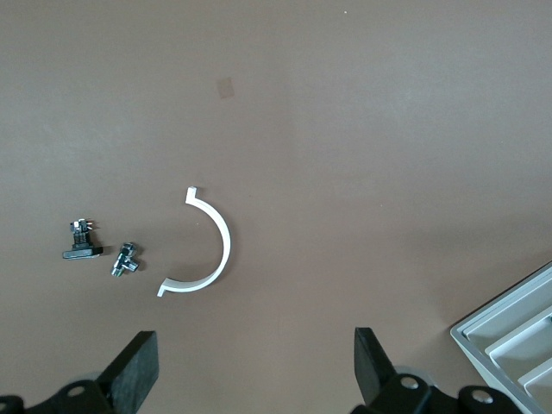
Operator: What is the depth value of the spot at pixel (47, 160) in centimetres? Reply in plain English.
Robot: 54.4 centimeters or so.
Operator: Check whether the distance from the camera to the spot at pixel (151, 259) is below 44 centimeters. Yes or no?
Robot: No
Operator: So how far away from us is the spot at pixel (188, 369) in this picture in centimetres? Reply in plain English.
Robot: I'd say 60.4 centimeters.
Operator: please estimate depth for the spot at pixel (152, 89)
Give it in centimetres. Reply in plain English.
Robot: Close to 52.3 centimeters.
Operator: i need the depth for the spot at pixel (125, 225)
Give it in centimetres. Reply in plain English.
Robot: Approximately 56.0 centimeters.
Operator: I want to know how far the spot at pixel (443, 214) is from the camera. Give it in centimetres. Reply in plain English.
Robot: Around 55.1 centimeters.
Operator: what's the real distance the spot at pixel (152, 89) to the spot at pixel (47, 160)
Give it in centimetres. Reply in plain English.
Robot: ~21.3 centimeters
